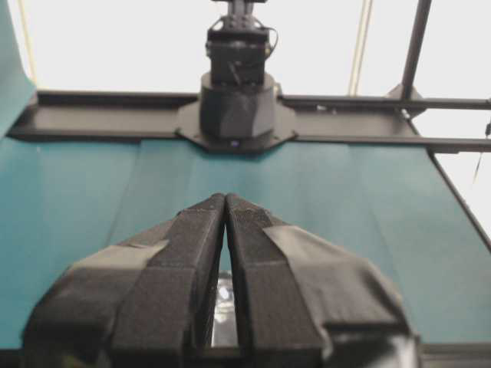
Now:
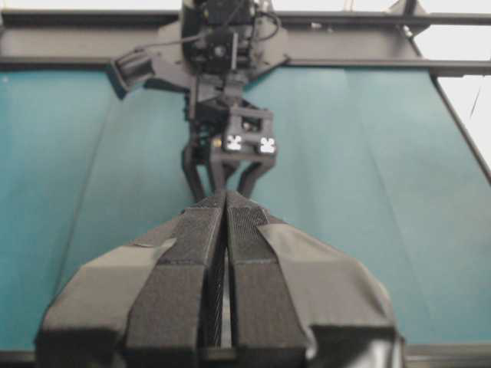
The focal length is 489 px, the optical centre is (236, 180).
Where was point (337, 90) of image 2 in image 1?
[341, 162]
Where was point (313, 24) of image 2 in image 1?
[318, 107]
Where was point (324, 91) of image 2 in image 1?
[329, 163]
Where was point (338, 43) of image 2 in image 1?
[342, 123]
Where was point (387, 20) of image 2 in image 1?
[386, 104]
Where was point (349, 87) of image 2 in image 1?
[352, 160]
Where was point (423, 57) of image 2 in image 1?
[419, 136]
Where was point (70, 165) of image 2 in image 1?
[94, 222]
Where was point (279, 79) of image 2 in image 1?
[288, 152]
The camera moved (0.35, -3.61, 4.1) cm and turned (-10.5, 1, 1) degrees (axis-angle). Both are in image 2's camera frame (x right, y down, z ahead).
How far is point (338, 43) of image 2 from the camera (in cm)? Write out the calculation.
Same point in image 1: (342, 123)
Lens distortion: small
With the camera's turn undone = (342, 123) rotated by (10.5, -1, -1) degrees = (335, 28)
Disparity in y = 28 - 43 = -15 px
Pixels from centre = 28 - 180 = -152 px
Depth = (focal length * move down - pixels from centre * move ahead) / disparity = (489 * (-3.61) - (-152) * 4.1) / (-15) = (-1765.29 - (-623.2)) / (-15) = -1142.09 / (-15) = 76.1 cm
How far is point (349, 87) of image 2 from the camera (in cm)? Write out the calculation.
Same point in image 1: (352, 160)
Lens distortion: small
With the camera's turn undone = (352, 160) rotated by (10.5, -1, -1) degrees = (345, 67)
Disparity in y = 67 - 87 = -20 px
Pixels from centre = 67 - 180 = -113 px
Depth = (focal length * move down - pixels from centre * move ahead) / disparity = (489 * (-3.61) - (-113) * 4.1) / (-20) = (-1765.29 - (-463.3)) / (-20) = -1301.99 / (-20) = 65.1 cm
